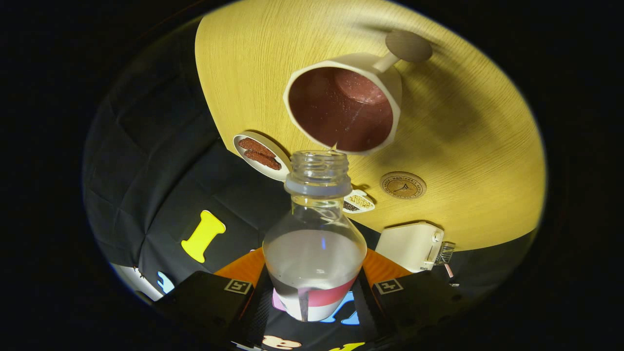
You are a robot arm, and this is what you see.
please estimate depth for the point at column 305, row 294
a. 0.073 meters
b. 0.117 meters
a. 0.073 meters
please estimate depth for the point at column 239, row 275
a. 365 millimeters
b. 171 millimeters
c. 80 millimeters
c. 80 millimeters
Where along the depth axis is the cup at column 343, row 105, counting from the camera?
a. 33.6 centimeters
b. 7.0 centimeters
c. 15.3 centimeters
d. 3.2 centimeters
c. 15.3 centimeters
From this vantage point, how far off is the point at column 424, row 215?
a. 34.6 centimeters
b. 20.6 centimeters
a. 34.6 centimeters
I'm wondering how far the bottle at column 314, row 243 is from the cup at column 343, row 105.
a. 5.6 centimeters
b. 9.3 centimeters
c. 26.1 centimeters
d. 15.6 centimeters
d. 15.6 centimeters
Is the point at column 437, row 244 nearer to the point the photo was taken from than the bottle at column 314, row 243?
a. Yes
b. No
b. No
